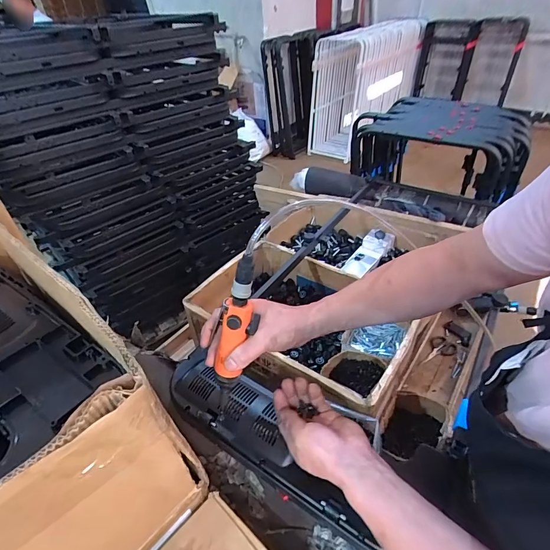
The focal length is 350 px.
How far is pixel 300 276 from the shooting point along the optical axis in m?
1.05

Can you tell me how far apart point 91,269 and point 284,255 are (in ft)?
2.84

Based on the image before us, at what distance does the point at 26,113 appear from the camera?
1.16 metres

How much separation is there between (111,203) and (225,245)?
0.65 metres

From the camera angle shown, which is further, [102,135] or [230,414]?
[102,135]

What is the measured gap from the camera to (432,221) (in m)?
1.11

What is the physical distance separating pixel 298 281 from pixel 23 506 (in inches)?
33.90

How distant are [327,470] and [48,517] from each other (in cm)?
28.6

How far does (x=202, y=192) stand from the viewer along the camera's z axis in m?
1.68

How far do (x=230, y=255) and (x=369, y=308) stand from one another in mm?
1524

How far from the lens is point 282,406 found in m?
0.51

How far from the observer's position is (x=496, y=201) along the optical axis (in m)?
1.15

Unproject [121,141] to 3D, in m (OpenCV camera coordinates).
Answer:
(-0.602, -0.523, 1.356)

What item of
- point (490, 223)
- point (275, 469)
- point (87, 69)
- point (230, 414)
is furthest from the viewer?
point (87, 69)

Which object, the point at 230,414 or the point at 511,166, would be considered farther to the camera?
the point at 511,166

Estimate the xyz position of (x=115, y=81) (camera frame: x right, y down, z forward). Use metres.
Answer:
(-0.597, -0.725, 1.296)

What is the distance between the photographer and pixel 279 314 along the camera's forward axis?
47.7cm

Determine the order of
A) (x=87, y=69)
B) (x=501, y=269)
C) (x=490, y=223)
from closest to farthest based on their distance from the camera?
1. (x=490, y=223)
2. (x=501, y=269)
3. (x=87, y=69)

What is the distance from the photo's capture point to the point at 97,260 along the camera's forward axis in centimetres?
141.7

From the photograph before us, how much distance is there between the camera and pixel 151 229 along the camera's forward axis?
5.011 feet

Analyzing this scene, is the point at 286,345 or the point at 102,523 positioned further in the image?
the point at 286,345

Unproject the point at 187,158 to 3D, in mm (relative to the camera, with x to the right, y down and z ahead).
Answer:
(-386, -517, 1538)

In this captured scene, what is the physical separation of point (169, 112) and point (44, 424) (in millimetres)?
1383
